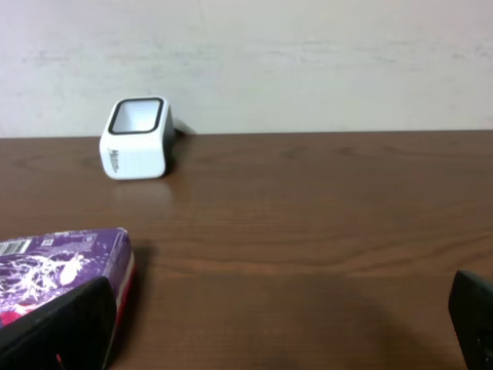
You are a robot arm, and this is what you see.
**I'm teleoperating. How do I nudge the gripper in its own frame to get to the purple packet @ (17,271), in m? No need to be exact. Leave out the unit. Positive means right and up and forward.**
(-0.20, -0.09, 0.13)

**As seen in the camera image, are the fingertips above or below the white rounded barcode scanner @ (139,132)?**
below

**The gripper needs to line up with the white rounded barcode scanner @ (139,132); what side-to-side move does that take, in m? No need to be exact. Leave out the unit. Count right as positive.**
-0.19

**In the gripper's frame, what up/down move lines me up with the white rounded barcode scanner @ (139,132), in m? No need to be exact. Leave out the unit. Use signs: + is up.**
-0.05

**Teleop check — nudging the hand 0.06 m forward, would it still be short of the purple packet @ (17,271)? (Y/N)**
Y

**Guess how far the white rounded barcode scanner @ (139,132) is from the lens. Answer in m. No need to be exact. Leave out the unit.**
0.46

